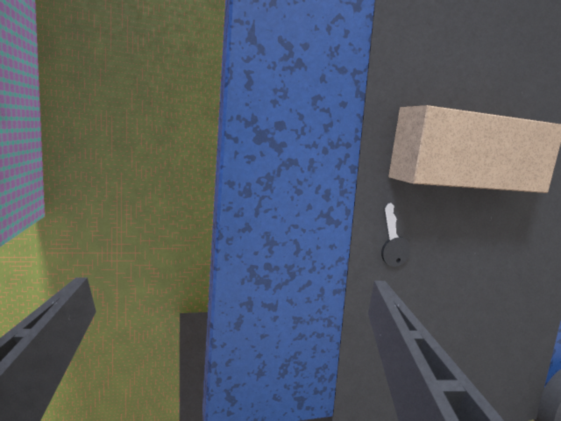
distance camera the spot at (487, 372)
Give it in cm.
34.7 centimetres.
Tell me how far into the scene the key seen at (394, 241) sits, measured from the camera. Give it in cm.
28.1 centimetres.
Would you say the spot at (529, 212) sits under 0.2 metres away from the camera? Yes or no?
No.
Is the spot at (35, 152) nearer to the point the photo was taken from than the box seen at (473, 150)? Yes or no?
No.
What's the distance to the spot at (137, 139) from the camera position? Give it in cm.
86.8 centimetres.
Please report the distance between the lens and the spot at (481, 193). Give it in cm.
29.6 centimetres.
